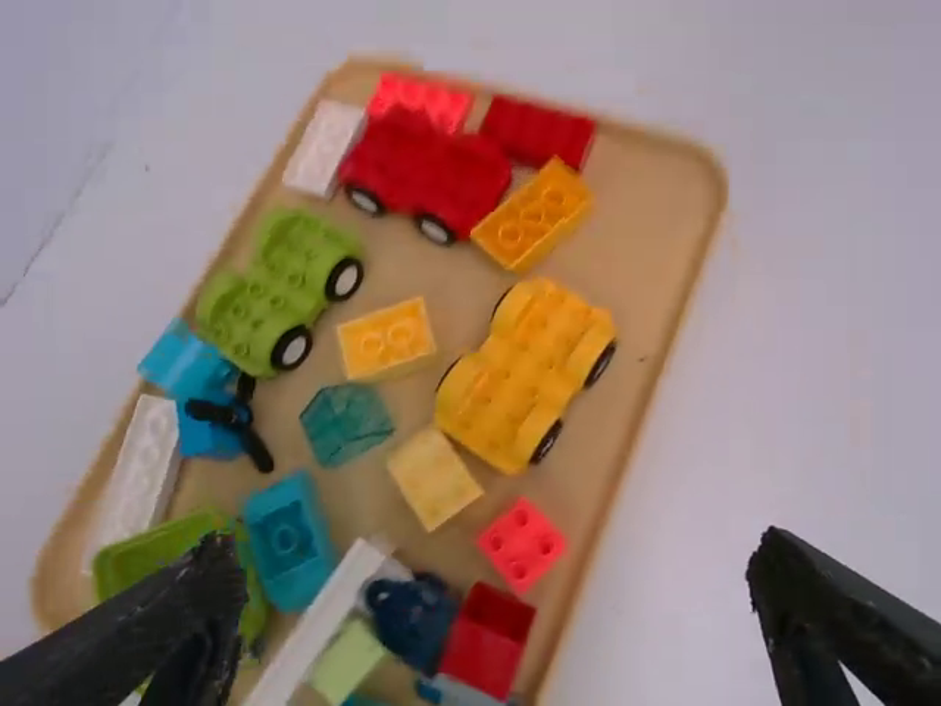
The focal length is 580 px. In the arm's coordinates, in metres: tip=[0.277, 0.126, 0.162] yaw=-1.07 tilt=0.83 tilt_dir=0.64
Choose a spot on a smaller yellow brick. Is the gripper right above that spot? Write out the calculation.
Smaller yellow brick: pixel (430, 471)
Where the gripper would land: (543, 571)
Error right in the picture ≈ -0.054 m
Error up in the picture ≈ 0.047 m
Picture right, in the arm's axes = (cos(yaw), sin(yaw)) = (cos(-1.07), sin(-1.07)) = (0.480, -0.877)
Picture up, in the arm's axes = (-sin(yaw), cos(yaw)) = (0.877, 0.480)
Move = error right × picture right + error up × picture up = -0.054 × (0.480, -0.877) + 0.047 × (0.877, 0.480) = (0.015, 0.070) m
Target = tip + move = (0.277, 0.126) + (0.015, 0.070) = (0.292, 0.196) m
Distance to move = √(0.015² + 0.070²) = 0.072 m
Lined up (within 0.02 m)? 0.072 ≥ 0.02, so no
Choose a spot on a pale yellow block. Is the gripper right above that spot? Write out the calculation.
Pale yellow block: pixel (355, 653)
Where the gripper would land: (543, 571)
Error right in the picture ≈ -0.084 m
Error up in the picture ≈ -0.034 m
Picture right, in the arm's axes = (cos(yaw), sin(yaw)) = (cos(-1.07), sin(-1.07)) = (0.480, -0.877)
Picture up, in the arm's axes = (-sin(yaw), cos(yaw)) = (0.877, 0.480)
Move = error right × picture right + error up × picture up = -0.084 × (0.480, -0.877) + (-0.034) × (0.877, 0.480) = (-0.070, 0.057) m
Target = tip + move = (0.277, 0.126) + (-0.070, 0.057) = (0.207, 0.183) m
Distance to move = √((-0.070)² + 0.057²) = 0.090 m
Lined up (within 0.02 m)? 0.090 ≥ 0.02, so no
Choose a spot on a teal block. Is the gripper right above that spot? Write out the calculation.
Teal block: pixel (344, 419)
Where the gripper would land: (543, 571)
Error right in the picture ≈ -0.098 m
Error up in the picture ≈ 0.073 m
Picture right, in the arm's axes = (cos(yaw), sin(yaw)) = (cos(-1.07), sin(-1.07)) = (0.480, -0.877)
Picture up, in the arm's axes = (-sin(yaw), cos(yaw)) = (0.877, 0.480)
Move = error right × picture right + error up × picture up = -0.098 × (0.480, -0.877) + 0.073 × (0.877, 0.480) = (0.017, 0.121) m
Target = tip + move = (0.277, 0.126) + (0.017, 0.121) = (0.294, 0.247) m
Distance to move = √(0.017² + 0.121²) = 0.122 m
Lined up (within 0.02 m)? 0.122 ≥ 0.02, so no
